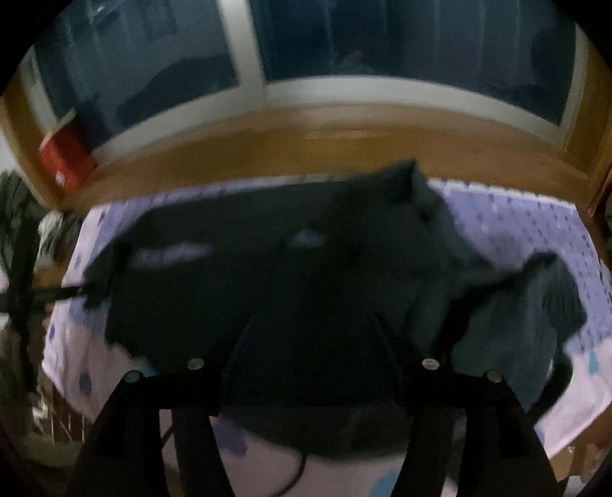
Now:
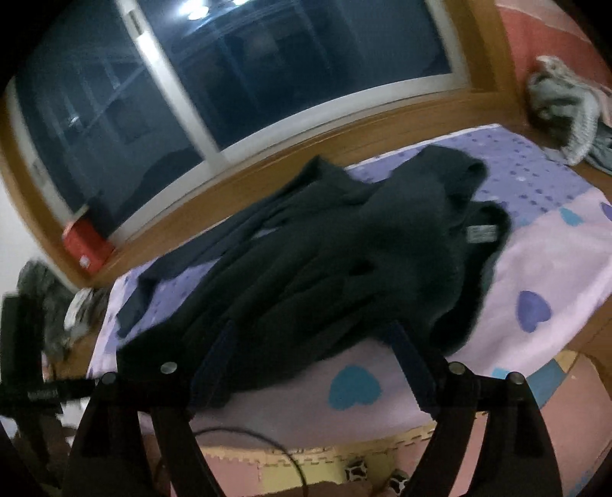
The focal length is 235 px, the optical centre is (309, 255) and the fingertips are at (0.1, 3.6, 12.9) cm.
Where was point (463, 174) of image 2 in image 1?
[568, 323]
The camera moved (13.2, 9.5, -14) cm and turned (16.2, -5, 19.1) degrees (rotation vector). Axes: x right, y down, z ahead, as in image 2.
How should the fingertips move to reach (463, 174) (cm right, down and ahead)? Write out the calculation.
In image 1: (568, 323)
Lens distortion: too large to triangulate
Depth: about 20.5 cm
Right of the camera: about 16.9 cm
Down from the camera: about -8.8 cm
From the fingertips = (right, down, depth) - fingertips = (16.9, -8.8, 20.5) - (0.1, 3.6, 12.9) = (16.8, -12.4, 7.6) cm
Between the fingers? no
